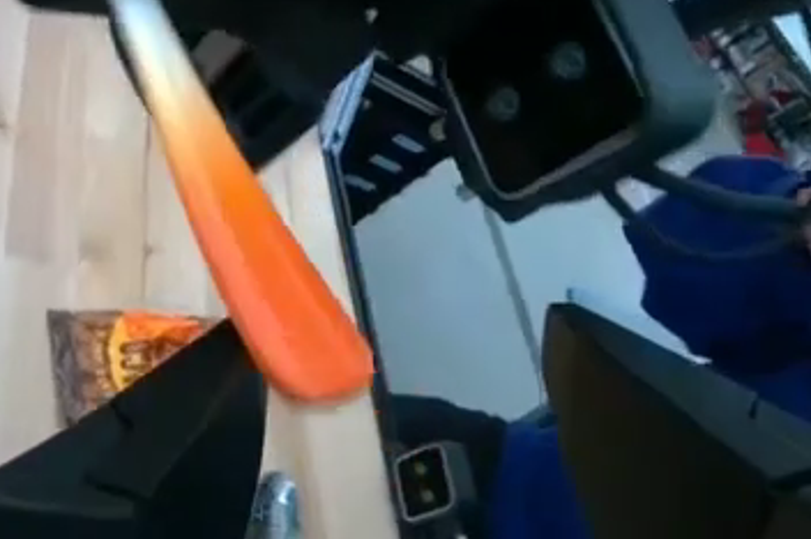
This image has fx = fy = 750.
Where does the orange handle at column 256, row 254 lie vertically with respect to the gripper's line of approach, according to the wrist camera?
1.8 cm up
How far should the hand move laterally to line up with the orange handle at column 256, row 254?
2.1 cm left
